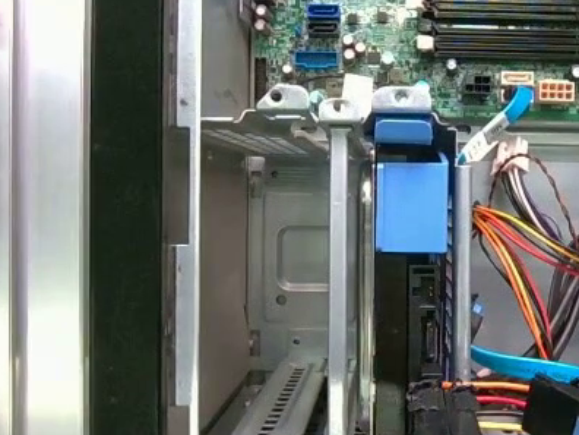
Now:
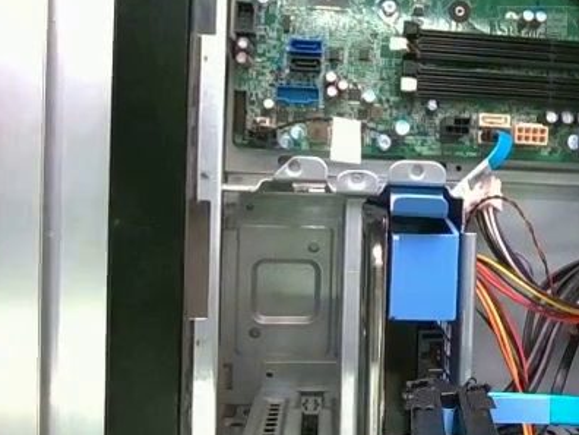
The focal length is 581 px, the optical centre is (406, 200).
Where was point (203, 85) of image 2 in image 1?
[181, 14]
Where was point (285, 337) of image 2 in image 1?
[311, 304]
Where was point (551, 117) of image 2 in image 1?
[578, 72]
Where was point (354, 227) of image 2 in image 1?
[339, 160]
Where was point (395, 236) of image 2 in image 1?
[380, 165]
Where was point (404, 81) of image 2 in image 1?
[420, 39]
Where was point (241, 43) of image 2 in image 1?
[259, 10]
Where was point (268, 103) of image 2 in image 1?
[286, 68]
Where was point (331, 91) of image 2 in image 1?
[348, 54]
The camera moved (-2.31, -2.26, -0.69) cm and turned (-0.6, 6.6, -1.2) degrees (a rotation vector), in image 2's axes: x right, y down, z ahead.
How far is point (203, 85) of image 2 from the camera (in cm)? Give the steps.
Same point in image 1: (181, 14)
Lens distortion: small
Without the rotation = (181, 14) rotated by (0.6, -6.6, 1.2) degrees = (103, -9)
Parallax in x = 103 - 203 = -100 px
Pixels from centre = 103 - 406 = -303 px
Depth = (focal length * move right - pixels from centre * move ahead) / parallax = (581 * (-2.31) - (-303) * (-0.69)) / (-100) = (-1342.11 - 209.07) / (-100) = -1551.18 / (-100) = 15.5 cm
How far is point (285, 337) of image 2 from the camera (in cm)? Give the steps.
Same point in image 1: (311, 304)
Lens distortion: small
Without the rotation = (311, 304) rotated by (0.6, -6.6, 1.2) degrees = (239, 298)
Parallax in x = 239 - 285 = -46 px
Pixels from centre = 239 - 406 = -167 px
Depth = (focal length * move right - pixels from centre * move ahead) / parallax = (581 * (-2.31) - (-167) * (-0.69)) / (-46) = (-1342.11 - 115.23) / (-46) = -1457.34 / (-46) = 31.7 cm
